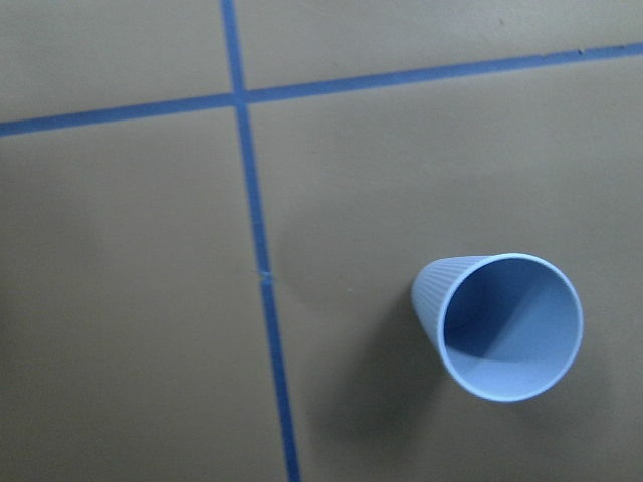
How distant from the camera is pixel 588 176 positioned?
0.36 metres

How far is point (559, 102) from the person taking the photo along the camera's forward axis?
0.36 m

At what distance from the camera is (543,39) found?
1.157 ft

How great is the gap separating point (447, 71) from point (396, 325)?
0.640 feet

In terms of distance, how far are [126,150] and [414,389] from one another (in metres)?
0.28

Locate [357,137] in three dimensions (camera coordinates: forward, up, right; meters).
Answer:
(0.347, 0.079, 0.026)

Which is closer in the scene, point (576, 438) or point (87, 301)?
point (87, 301)

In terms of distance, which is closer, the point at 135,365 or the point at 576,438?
the point at 135,365

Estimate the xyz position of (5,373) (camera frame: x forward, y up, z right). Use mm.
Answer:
(340, -95, -231)

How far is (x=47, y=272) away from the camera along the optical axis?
1.109 ft

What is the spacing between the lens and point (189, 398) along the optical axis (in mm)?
350

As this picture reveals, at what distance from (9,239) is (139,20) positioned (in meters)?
0.18

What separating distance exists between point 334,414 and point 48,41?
1.122 ft

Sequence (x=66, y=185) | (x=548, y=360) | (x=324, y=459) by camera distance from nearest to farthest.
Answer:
(x=548, y=360)
(x=66, y=185)
(x=324, y=459)

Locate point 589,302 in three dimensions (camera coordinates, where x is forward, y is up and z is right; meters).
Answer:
(0.366, -0.046, 0.210)

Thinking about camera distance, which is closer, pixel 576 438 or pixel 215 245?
pixel 215 245

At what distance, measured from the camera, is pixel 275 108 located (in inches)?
13.48

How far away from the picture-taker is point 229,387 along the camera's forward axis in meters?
0.35

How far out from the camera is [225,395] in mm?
351

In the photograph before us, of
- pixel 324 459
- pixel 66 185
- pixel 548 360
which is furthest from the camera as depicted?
pixel 324 459

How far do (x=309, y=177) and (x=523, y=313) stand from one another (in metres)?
0.17

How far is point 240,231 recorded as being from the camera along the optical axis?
34.6 centimetres

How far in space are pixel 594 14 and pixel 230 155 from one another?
0.30m
